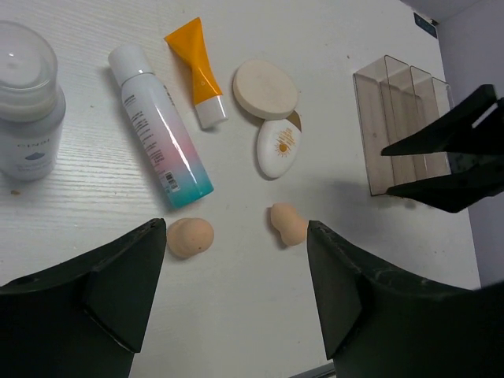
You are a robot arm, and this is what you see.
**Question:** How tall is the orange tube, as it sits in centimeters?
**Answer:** I'd say 3.5 cm.

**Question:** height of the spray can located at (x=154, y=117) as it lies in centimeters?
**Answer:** I'd say 4.3 cm.

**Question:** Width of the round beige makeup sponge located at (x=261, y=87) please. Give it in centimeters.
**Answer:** Roughly 8.5 cm.

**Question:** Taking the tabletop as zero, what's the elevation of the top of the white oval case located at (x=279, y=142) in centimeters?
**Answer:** It reaches 2.6 cm.

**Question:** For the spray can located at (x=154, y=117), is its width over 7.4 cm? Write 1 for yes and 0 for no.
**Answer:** 0

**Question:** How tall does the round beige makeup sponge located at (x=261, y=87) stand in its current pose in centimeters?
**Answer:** It's 3.2 cm tall.

